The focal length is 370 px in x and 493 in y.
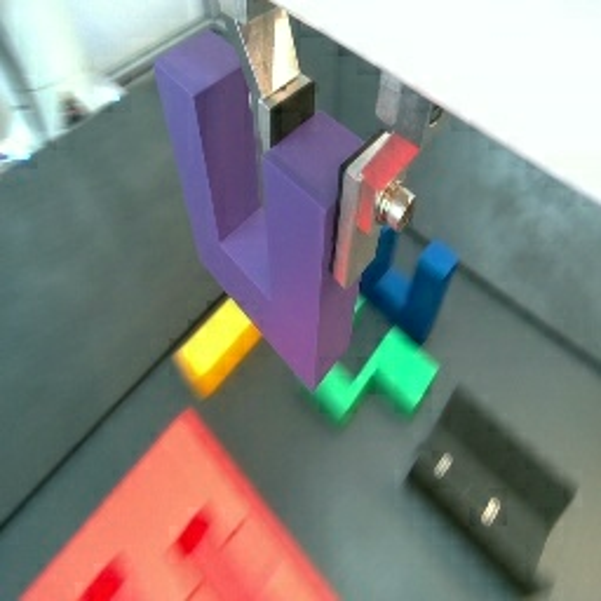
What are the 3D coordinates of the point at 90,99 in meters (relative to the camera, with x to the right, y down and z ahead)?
(-0.273, -0.206, 0.490)

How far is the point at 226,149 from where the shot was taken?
0.597 feet

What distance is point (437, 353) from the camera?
17.32 inches

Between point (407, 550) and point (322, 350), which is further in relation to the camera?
point (407, 550)

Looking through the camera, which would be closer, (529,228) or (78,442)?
(78,442)

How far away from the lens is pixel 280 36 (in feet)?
0.433

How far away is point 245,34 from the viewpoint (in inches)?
4.80

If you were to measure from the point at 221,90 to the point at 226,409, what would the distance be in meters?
0.297

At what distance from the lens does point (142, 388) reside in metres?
0.422

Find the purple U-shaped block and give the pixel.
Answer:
(264, 224)

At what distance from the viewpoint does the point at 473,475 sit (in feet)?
1.201

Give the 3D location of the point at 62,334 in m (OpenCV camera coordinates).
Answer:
(-0.238, 0.024, 0.375)

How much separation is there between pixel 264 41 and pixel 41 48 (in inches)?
17.38

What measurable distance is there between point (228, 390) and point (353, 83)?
0.350 m

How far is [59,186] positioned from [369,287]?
1.154 ft

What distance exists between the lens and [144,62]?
78.5 centimetres

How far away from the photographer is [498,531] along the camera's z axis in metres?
0.302

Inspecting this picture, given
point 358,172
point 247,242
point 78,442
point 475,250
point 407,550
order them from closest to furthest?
point 358,172 → point 247,242 → point 407,550 → point 78,442 → point 475,250
